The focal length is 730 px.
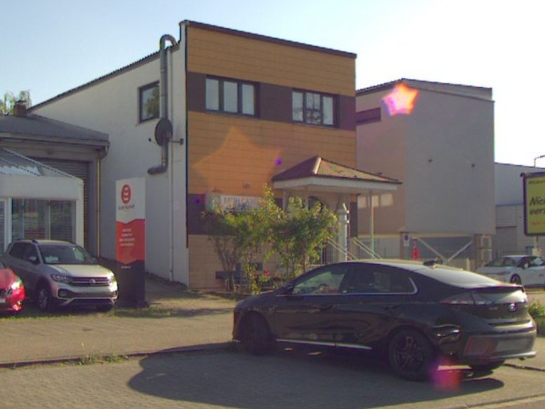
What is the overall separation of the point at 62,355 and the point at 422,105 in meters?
31.2

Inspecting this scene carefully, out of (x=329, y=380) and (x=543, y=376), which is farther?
(x=543, y=376)

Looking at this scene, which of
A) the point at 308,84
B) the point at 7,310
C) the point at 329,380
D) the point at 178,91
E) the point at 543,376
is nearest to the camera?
the point at 329,380

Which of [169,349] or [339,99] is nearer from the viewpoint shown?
[169,349]

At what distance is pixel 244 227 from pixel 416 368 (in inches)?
477

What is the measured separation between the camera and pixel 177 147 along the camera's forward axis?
24.6 metres

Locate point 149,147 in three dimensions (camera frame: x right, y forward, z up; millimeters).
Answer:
(-4339, 25777, 1964)

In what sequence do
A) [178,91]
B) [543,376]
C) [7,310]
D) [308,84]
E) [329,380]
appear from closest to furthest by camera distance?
[329,380]
[543,376]
[7,310]
[178,91]
[308,84]

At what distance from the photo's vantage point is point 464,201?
133ft

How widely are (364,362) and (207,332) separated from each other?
324 cm

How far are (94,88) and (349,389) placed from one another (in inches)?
891

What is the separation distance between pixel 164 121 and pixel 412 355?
54.6ft

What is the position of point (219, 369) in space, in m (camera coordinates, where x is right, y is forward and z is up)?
(-0.70, 9.68, -2.10)

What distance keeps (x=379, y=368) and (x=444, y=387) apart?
4.40 ft

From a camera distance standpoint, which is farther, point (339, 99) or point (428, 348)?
point (339, 99)

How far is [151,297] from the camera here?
19.7 meters

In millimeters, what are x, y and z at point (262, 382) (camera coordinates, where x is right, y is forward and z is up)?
(-138, 8916, -2053)

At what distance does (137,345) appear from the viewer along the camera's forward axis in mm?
11178

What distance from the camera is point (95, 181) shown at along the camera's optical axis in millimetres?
28482

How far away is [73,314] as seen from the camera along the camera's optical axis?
50.4 feet

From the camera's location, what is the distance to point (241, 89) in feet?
88.2

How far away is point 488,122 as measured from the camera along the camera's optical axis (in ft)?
139

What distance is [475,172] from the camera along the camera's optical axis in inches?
1634
